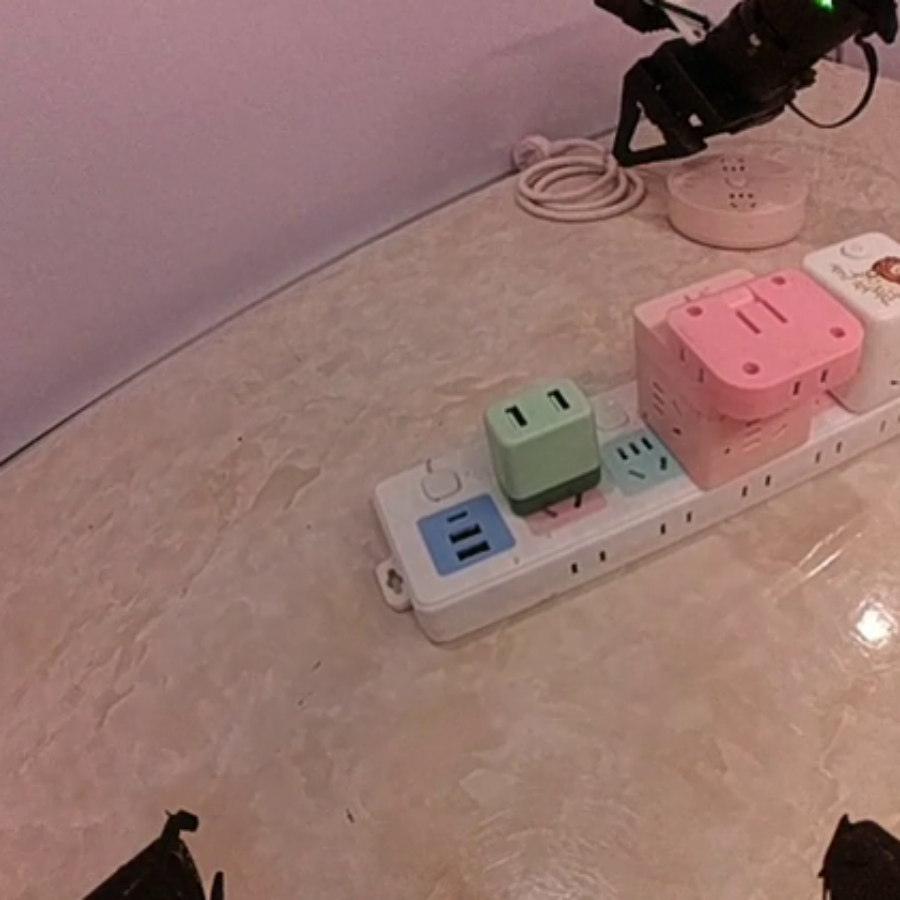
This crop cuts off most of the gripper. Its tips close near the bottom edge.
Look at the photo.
Estimate the straight-line distance from the gripper tips to the power strip.
Options: 216 mm | 353 mm
Answer: 216 mm
How far is the white adapter at (x=898, y=296) from my fingertips?
Options: 193 mm | 286 mm
Answer: 286 mm
Determine whether the green cube is positioned to the right of the gripper in the frame.
Options: No | Yes
Answer: Yes
Tool tip moves 450 mm along its heading. Still short of the green cube afterwards?
Options: Yes | No
Answer: No
